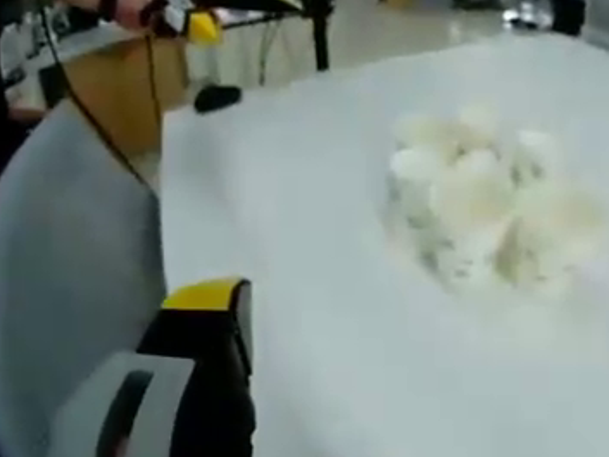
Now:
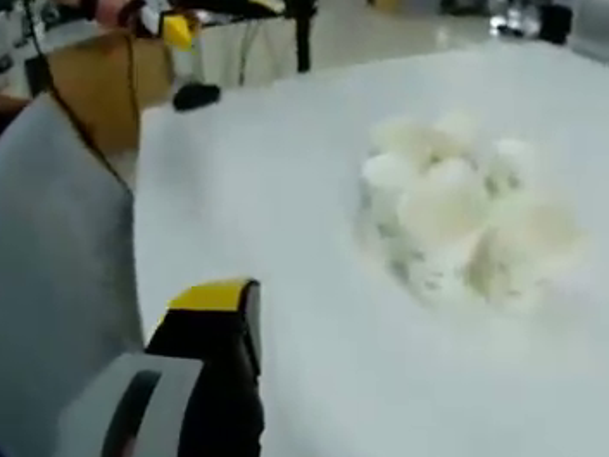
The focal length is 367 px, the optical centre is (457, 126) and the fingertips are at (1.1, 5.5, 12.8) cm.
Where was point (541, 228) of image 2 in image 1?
[566, 215]
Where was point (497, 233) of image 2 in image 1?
[524, 221]
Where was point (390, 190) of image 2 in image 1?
[420, 182]
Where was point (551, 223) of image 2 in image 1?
[575, 210]
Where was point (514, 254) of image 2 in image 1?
[541, 240]
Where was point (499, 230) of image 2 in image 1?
[525, 217]
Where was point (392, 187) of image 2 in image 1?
[421, 179]
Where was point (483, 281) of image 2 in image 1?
[511, 268]
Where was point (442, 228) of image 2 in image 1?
[471, 217]
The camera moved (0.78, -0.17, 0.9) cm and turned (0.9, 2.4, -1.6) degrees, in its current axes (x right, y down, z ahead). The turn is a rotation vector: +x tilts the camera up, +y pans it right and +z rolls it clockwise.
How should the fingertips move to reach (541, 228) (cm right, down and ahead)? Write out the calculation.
In image 1: (566, 215)
Lens distortion: small
Corrected for the turn = (566, 215) rotated by (-0.9, -2.4, 1.6) degrees = (547, 223)
Disparity in x = 547 - 541 = 6 px, too small to triangulate
Estimated depth: about 26.3 cm
Right of the camera: about 6.3 cm
Down from the camera: about 7.6 cm
Offset = (right, down, depth) - fingertips = (6.3, 7.6, 26.3) - (1.1, 5.5, 12.8) = (5.2, 2.1, 13.5) cm
Would closing now pinch that exact spot? no
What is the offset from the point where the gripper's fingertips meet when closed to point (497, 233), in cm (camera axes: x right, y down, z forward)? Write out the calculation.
In image 1: (524, 221)
Lens distortion: small
Corrected for the turn = (524, 221) rotated by (-0.9, -2.4, 1.6) degrees = (506, 228)
Disparity in x = 506 - 497 = 9 px, too small to triangulate
Estimated depth: about 25.2 cm
Right of the camera: about 2.8 cm
Down from the camera: about 7.6 cm
Offset = (right, down, depth) - fingertips = (2.8, 7.6, 25.2) - (1.1, 5.5, 12.8) = (1.7, 2.1, 12.4) cm
Would closing now pinch that exact spot? no
